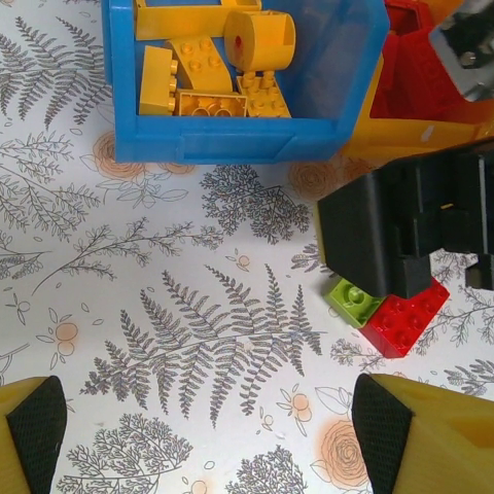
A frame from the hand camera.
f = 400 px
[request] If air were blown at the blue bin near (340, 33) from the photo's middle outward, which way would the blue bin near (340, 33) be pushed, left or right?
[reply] Right
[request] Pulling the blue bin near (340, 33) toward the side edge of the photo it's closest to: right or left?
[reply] Right
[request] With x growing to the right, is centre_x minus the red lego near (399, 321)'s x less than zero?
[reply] Yes
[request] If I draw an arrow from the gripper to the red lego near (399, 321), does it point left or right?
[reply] Right
